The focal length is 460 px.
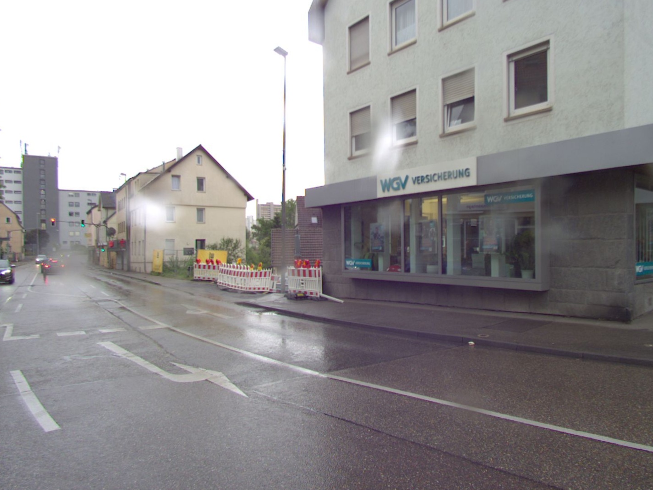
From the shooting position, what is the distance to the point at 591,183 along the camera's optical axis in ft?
29.9

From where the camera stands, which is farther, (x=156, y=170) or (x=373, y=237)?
(x=156, y=170)

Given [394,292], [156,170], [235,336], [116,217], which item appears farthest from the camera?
[116,217]

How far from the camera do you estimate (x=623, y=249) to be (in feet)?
28.7

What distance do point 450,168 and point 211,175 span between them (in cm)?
3591

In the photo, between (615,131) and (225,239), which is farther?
(225,239)

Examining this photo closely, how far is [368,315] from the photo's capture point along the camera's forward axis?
11602 millimetres

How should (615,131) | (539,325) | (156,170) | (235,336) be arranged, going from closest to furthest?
1. (615,131)
2. (539,325)
3. (235,336)
4. (156,170)

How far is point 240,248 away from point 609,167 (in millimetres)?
39142

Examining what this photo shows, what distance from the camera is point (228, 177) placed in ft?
147

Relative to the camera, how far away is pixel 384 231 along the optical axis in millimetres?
13814

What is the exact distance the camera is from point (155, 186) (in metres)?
41.1

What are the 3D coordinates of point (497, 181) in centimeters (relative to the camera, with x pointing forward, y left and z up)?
(1029, -386, 139)

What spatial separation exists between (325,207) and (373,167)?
2565 mm

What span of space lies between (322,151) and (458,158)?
5626 millimetres

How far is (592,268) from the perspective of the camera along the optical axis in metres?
9.20

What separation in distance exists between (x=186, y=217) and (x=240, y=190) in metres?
5.90

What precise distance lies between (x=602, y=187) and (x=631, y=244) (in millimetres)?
1195

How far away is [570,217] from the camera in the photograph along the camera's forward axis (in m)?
9.50

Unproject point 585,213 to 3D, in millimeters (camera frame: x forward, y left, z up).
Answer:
(9248, -5277, 624)

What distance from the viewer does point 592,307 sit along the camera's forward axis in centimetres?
920

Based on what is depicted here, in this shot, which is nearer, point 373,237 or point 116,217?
point 373,237

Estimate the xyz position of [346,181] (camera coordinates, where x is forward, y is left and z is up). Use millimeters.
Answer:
(14636, -624, 1975)
